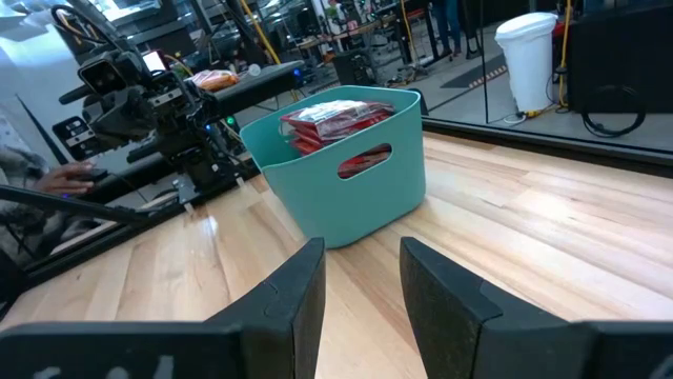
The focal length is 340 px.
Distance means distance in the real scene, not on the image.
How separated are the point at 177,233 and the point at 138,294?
147 mm

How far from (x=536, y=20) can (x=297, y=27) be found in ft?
9.92

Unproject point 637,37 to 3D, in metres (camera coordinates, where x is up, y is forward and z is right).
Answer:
(0.779, 1.694, 1.530)

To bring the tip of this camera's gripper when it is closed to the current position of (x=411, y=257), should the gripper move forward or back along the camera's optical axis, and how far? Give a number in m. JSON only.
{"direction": "back", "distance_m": 0.018}

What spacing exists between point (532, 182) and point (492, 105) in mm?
2754

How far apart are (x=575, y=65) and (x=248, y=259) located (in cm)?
229.0

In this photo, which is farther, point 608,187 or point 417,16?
point 417,16

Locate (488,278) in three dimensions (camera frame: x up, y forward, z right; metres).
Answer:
(-0.069, 0.271, 0.124)

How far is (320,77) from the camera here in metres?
4.89

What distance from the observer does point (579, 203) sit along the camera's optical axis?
0.31 meters

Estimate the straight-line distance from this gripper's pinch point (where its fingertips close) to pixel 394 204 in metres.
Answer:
0.27

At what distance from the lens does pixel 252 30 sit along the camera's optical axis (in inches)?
48.12

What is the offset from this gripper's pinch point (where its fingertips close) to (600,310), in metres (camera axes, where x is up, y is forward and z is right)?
(-0.058, 0.109, 0.163)

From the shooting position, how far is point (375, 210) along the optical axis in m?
0.36

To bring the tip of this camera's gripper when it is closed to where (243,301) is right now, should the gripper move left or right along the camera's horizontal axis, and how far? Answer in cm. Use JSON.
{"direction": "left", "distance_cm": 2.8}

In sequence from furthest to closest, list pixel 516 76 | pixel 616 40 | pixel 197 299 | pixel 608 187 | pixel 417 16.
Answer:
pixel 417 16 → pixel 516 76 → pixel 616 40 → pixel 197 299 → pixel 608 187

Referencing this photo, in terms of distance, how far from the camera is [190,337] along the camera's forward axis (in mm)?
34

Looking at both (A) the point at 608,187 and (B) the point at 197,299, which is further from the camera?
(B) the point at 197,299

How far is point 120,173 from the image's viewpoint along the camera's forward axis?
2.903ft

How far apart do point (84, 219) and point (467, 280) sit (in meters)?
0.85

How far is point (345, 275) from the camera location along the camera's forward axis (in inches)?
13.15

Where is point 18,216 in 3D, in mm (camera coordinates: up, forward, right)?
(-45, 625, -588)

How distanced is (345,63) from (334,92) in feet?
14.83

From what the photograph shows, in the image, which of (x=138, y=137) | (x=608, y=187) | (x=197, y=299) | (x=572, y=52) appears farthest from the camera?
(x=572, y=52)

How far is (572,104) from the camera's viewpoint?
6.723ft

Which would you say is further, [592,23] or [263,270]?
[592,23]

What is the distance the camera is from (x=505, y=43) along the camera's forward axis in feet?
7.47
